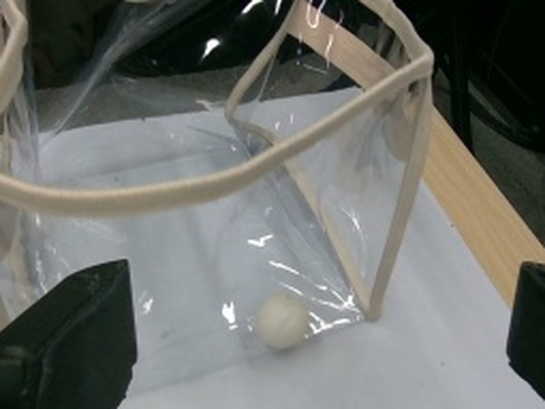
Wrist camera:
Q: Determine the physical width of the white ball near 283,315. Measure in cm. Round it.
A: Around 4 cm, I'd say.
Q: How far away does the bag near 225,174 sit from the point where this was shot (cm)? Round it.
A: It's 15 cm away.
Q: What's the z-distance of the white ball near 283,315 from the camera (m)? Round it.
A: That's 0.36 m.
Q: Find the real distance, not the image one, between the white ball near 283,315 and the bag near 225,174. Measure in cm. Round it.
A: Around 22 cm, point to point.
